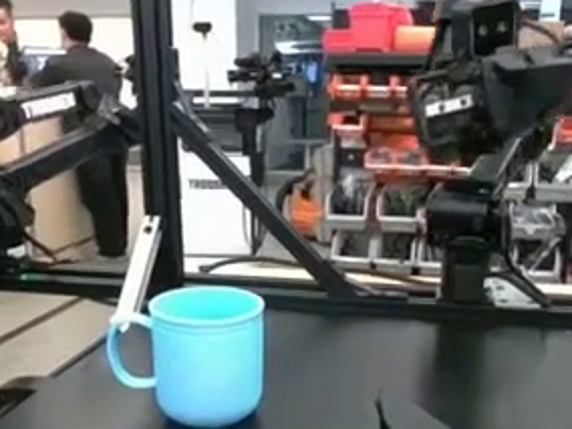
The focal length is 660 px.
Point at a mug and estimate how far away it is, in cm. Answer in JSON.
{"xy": [206, 323], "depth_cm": 47.0}
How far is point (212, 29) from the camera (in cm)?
385.5
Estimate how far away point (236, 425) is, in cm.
51.6
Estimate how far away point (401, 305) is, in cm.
77.9
